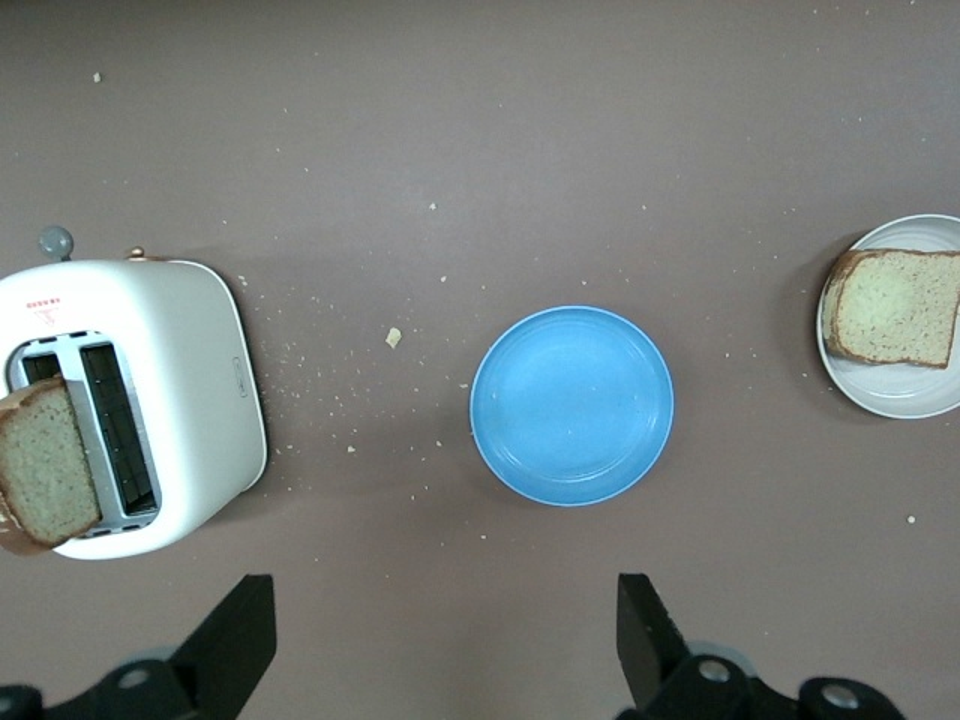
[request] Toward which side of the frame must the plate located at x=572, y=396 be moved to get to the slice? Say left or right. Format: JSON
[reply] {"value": "left"}
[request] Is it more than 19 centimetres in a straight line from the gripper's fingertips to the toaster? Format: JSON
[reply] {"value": true}
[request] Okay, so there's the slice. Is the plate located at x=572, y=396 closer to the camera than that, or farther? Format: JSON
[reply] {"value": "farther"}
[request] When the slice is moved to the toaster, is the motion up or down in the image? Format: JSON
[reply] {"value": "up"}
